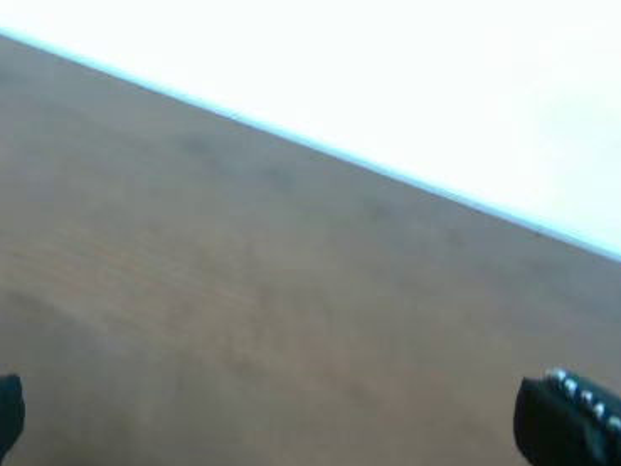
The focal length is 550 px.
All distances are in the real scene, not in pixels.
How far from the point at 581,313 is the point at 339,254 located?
0.28m

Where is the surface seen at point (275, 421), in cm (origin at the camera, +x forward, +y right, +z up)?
(32.6, -2.1, -11.1)

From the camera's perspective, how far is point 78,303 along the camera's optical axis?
1.078 ft

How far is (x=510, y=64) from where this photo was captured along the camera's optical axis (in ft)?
1.94

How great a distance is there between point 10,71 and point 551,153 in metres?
0.59

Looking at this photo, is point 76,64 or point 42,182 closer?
point 42,182

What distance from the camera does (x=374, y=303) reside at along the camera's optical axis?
0.45 metres

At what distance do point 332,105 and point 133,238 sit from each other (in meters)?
0.30

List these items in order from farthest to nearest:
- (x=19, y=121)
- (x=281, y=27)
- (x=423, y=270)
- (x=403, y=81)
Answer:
(x=403, y=81) > (x=281, y=27) > (x=423, y=270) > (x=19, y=121)

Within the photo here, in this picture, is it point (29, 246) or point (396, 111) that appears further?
point (396, 111)

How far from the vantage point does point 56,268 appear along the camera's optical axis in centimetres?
34.2

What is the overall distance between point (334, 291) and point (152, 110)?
0.28 metres

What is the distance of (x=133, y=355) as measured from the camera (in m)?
0.32

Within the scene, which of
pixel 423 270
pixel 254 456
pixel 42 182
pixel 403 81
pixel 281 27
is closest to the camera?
pixel 254 456

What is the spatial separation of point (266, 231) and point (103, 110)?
0.21m

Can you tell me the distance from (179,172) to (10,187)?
0.475 feet

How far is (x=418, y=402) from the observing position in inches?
15.24

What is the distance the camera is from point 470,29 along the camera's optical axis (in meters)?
0.57

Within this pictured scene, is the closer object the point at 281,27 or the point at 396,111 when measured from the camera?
the point at 281,27

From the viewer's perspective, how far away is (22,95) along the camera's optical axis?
0.48 meters

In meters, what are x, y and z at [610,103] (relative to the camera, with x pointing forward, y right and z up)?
(0.619, 0.330, 0.144)

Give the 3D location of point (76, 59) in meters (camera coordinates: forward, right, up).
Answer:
(0.571, -0.255, 0.189)

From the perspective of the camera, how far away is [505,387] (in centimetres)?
44.1
